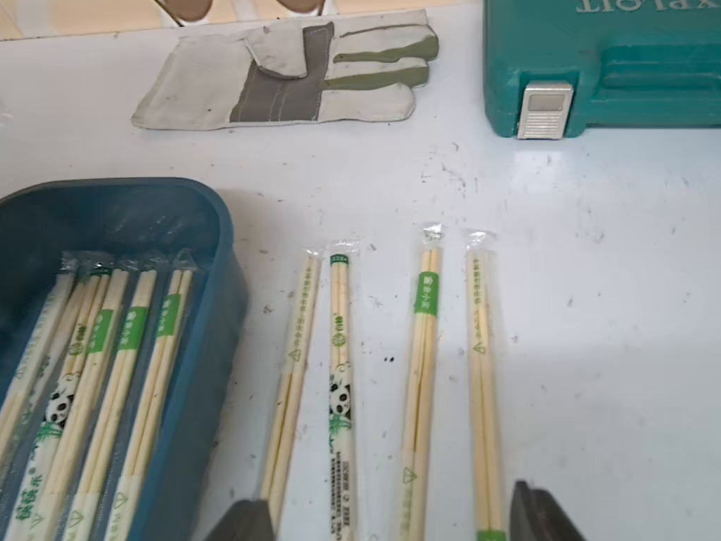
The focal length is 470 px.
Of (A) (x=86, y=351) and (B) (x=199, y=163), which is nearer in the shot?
(A) (x=86, y=351)

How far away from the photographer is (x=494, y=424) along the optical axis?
240 mm

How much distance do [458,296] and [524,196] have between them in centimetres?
9.1

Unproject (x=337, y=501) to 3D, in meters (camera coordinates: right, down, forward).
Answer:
(-0.010, 0.102, 0.228)

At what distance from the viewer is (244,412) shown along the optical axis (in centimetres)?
26.5

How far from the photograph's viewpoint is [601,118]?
0.32m

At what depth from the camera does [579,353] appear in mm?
254

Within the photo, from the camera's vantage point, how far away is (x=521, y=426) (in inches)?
9.37

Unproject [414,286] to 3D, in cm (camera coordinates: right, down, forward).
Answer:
(3.5, 0.9, 29.3)

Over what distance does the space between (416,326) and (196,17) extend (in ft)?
1.41

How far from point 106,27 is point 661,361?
23.75 inches

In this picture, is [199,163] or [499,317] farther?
[199,163]

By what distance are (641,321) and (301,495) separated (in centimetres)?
20.4

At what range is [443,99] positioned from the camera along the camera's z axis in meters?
0.39

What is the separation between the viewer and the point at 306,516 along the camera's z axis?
9.07 inches

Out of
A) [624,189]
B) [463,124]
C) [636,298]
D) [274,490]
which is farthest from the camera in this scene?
[463,124]

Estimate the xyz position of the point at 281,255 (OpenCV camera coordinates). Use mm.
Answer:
(-52, -10, 322)

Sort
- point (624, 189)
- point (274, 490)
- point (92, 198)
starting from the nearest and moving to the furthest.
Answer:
1. point (274, 490)
2. point (92, 198)
3. point (624, 189)

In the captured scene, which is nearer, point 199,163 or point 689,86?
point 689,86

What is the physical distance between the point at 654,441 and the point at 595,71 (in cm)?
21.7

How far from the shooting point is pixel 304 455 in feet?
0.81

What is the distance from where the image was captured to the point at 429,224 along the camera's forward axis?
317mm

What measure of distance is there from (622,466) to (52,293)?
34.4cm
